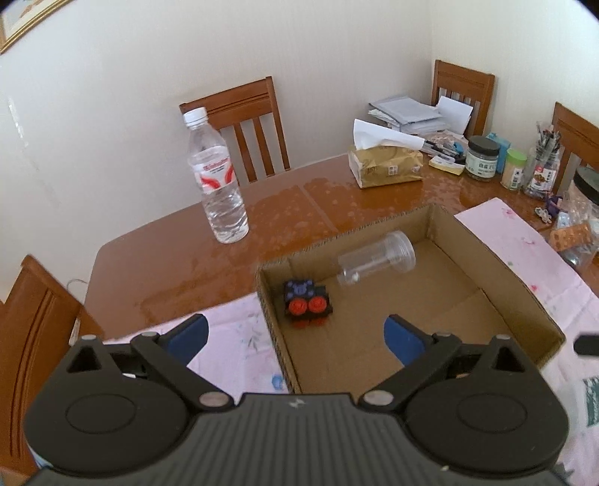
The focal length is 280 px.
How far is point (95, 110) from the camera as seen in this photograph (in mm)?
784

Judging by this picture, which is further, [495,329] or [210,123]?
[210,123]

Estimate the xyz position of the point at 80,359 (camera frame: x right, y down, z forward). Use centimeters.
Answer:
(-7.3, 3.6, 6.8)

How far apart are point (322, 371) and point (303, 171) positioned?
17.38 inches

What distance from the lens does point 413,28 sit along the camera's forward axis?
0.98 metres

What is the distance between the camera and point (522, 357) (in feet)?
0.21

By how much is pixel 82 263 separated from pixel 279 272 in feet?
4.52

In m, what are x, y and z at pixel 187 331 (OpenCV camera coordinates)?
(-0.049, 0.036, 0.116)

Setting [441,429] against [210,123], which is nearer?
[441,429]

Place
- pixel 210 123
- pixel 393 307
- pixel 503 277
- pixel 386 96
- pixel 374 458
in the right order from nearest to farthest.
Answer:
1. pixel 374 458
2. pixel 503 277
3. pixel 393 307
4. pixel 210 123
5. pixel 386 96

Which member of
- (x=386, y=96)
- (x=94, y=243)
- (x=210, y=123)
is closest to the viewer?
(x=210, y=123)

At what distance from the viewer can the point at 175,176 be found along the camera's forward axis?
3.630ft

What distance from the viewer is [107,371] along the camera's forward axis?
0.200 feet

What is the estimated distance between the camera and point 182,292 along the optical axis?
39.3 centimetres

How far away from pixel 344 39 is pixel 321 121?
16.79 inches

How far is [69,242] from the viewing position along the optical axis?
104.9cm

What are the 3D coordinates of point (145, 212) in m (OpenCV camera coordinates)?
(-0.693, -0.179, 1.145)

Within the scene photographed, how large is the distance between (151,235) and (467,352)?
573 mm

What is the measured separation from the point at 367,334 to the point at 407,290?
7.9cm

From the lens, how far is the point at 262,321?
33.4 centimetres

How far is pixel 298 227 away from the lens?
45.7 centimetres

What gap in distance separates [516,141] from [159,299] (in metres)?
1.39

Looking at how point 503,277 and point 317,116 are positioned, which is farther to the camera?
point 317,116
